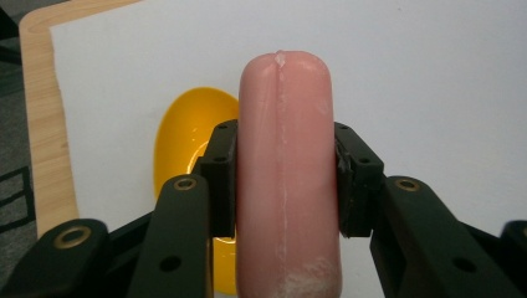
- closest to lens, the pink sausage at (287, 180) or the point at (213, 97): pink sausage at (287, 180)
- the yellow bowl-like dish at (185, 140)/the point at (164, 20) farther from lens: point at (164, 20)
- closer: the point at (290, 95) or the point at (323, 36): point at (290, 95)
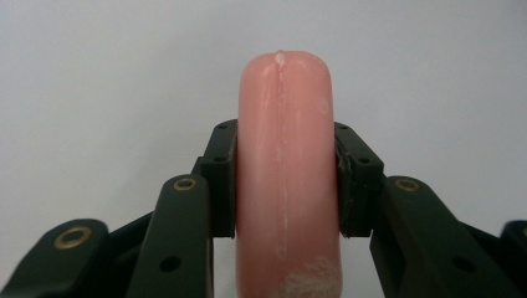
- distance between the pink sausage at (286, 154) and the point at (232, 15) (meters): 0.158
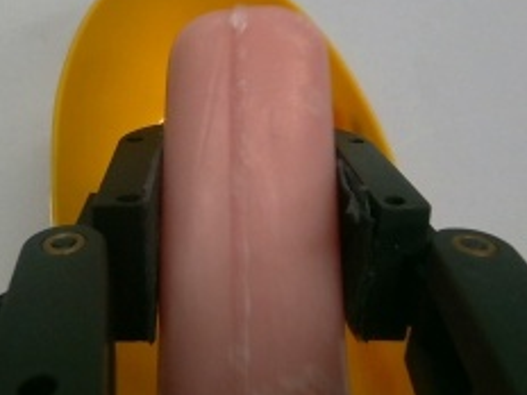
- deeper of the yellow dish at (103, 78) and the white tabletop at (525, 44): white tabletop
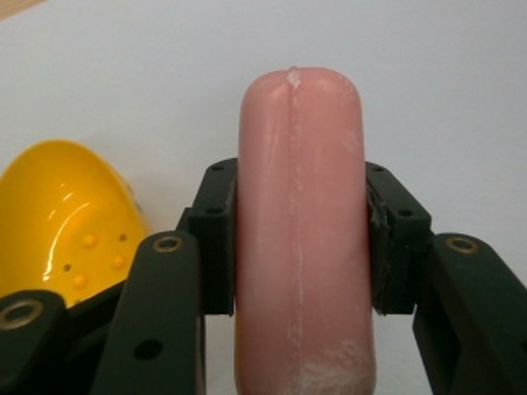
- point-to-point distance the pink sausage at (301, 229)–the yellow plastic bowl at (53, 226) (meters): 0.163
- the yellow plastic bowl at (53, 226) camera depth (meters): 0.189
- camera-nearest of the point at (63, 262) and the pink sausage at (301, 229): pink sausage at (301, 229)
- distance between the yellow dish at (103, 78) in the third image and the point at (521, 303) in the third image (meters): 0.092
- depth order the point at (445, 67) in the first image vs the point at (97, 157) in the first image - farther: point at (445, 67) in the first image
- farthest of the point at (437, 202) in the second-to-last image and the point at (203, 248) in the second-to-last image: point at (437, 202) in the second-to-last image
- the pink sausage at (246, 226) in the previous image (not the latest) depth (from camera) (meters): 0.072
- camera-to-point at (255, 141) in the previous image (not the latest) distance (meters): 0.074
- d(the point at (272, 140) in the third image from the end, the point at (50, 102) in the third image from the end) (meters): 0.182
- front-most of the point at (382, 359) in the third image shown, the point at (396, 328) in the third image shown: point at (396, 328) in the third image shown
